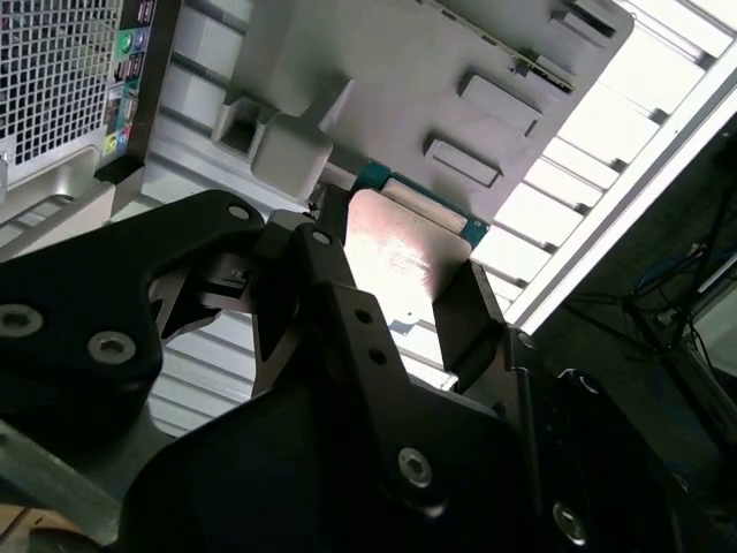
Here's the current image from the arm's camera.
viewer distance to the dark linkage located at [344, 346] = 0.080 m.
the lid located at [397, 259] depth estimate = 0.151 m.
measured depth of pixel [705, 83] = 0.300 m.
